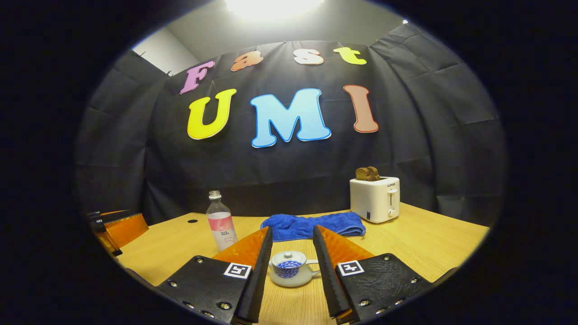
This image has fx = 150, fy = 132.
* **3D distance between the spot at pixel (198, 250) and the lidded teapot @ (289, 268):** 0.319 meters
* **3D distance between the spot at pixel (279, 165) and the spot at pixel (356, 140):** 0.413 meters
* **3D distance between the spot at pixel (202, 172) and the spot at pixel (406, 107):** 1.226 meters
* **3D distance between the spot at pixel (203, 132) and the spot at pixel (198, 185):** 0.344 meters
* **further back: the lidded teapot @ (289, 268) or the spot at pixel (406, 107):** the spot at pixel (406, 107)
